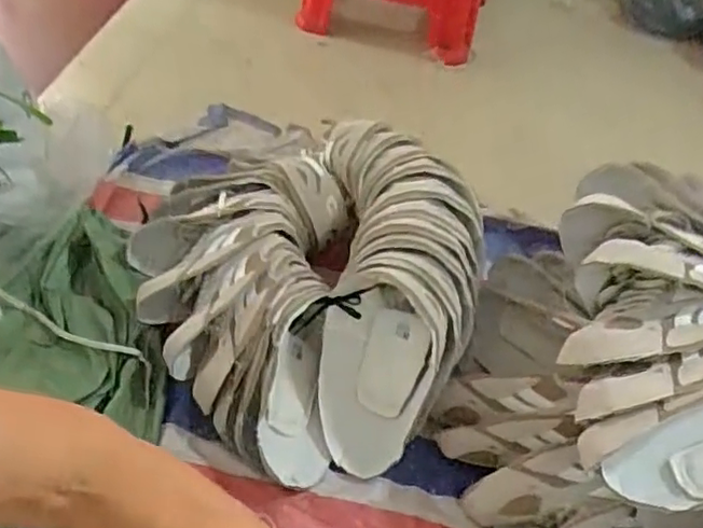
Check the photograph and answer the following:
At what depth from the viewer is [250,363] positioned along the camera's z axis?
0.784 metres

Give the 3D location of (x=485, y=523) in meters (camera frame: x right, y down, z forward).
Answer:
(0.154, 0.299, 0.769)

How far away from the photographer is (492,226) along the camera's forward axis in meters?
1.124

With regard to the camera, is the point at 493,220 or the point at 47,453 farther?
the point at 493,220

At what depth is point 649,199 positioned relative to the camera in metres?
0.835

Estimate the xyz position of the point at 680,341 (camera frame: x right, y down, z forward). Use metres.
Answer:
(0.324, 0.077, 0.681)

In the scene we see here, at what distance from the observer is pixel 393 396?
2.681 ft

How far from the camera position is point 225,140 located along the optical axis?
117.0 cm

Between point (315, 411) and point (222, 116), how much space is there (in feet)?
2.038

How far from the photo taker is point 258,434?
76.0 cm

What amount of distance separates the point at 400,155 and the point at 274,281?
0.915 ft

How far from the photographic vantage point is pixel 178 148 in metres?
1.179

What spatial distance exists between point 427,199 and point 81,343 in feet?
1.604

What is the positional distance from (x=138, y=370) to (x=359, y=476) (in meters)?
0.315

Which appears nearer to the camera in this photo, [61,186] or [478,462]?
[478,462]

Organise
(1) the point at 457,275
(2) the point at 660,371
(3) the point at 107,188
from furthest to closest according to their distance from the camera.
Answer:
(3) the point at 107,188 > (1) the point at 457,275 > (2) the point at 660,371

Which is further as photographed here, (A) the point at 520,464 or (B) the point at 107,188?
(B) the point at 107,188

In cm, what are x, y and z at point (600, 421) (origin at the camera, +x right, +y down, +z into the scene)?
(23.3, 14.9, 63.9)

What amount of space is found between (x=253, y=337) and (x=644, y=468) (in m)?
0.446

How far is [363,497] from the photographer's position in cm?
79.1

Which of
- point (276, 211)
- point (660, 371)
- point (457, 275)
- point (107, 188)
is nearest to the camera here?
point (660, 371)

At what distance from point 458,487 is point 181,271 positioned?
0.436 meters

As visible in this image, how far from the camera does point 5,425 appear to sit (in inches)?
11.86
